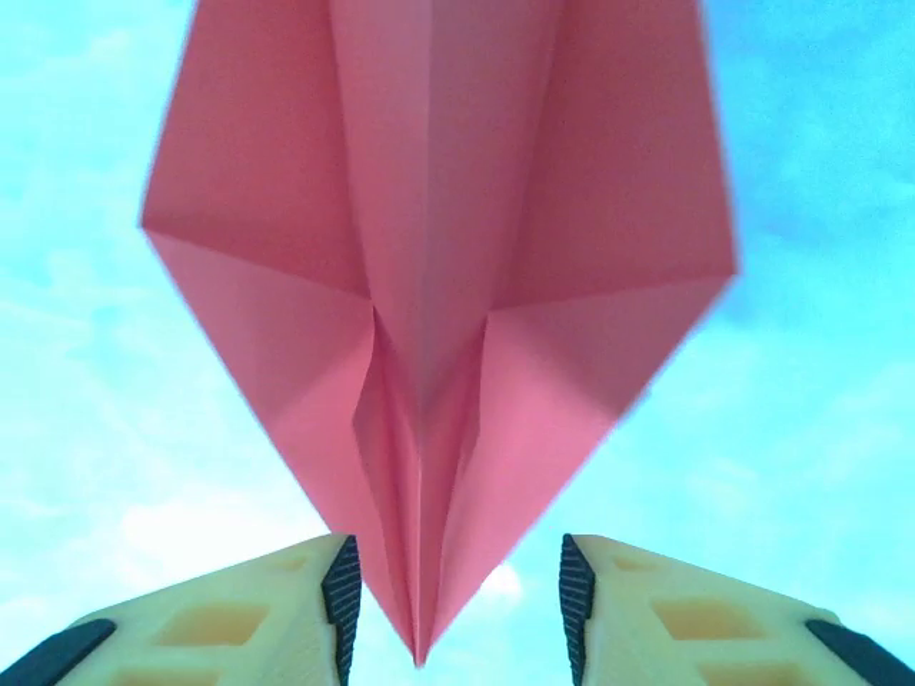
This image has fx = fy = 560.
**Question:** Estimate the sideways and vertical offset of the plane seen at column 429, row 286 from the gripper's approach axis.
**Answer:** 6 millimeters to the left; 36 millimeters up

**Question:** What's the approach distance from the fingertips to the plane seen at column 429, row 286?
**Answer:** 35 millimeters

